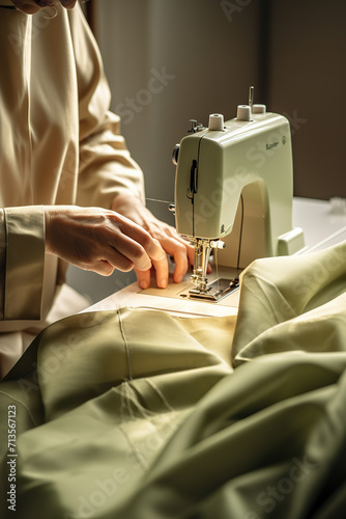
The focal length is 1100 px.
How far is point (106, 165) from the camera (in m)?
1.66
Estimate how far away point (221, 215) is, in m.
1.38
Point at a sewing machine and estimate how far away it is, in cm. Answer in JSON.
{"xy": [235, 193], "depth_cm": 140.8}
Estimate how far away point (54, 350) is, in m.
1.19
